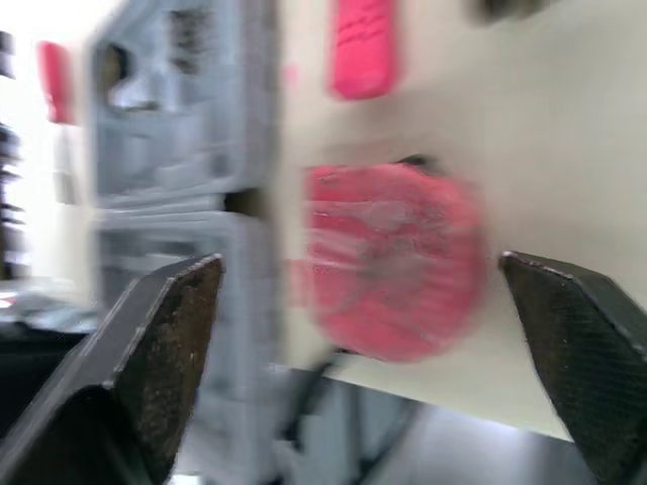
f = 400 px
depth at the tape measure located at (389,258) (cm) ... 10.3
depth at pixel (598,303) (cm) ... 6.4
depth at pixel (396,109) (cm) ... 12.1
depth at pixel (381,47) (cm) ... 12.1
depth at pixel (405,82) (cm) ... 11.8
